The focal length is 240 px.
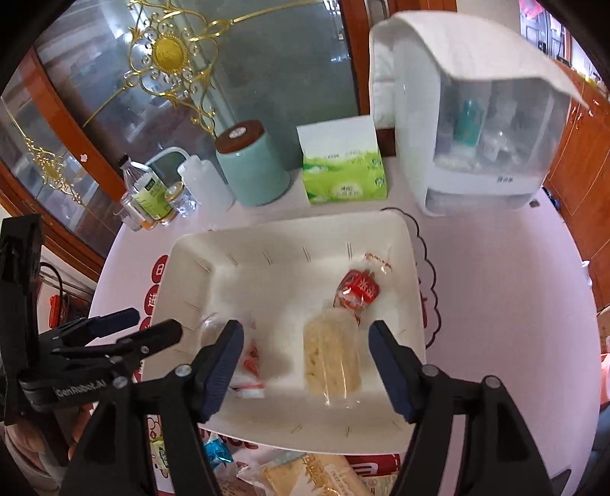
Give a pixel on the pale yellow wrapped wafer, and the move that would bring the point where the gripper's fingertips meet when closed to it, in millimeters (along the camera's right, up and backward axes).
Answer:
(331, 359), offset (27, -69, -108)

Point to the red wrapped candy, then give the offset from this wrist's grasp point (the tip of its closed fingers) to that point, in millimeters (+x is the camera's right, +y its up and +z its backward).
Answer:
[357, 293], offset (59, -1, -139)

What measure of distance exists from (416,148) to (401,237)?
12.9 centimetres

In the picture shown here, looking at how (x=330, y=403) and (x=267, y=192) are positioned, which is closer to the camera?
(x=330, y=403)

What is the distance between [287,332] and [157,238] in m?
0.392

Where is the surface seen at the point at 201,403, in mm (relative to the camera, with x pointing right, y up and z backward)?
(-36, -48, -63)

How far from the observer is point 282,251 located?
1.057 feet

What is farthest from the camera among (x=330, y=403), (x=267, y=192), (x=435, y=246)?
(x=267, y=192)

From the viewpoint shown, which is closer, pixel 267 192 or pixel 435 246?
pixel 435 246

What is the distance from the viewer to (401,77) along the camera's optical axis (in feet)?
0.698

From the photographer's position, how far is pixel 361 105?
13.73 inches

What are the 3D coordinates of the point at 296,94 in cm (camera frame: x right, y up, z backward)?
(-1.6, 30.4, -34.1)

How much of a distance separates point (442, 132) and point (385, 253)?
0.575 ft

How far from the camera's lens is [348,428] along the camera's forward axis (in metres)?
0.212

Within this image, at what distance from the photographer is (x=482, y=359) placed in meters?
0.213

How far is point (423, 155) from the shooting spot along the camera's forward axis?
9.38 inches

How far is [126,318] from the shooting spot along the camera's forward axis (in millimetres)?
176

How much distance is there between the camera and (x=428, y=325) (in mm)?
256

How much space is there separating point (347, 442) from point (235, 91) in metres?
0.531
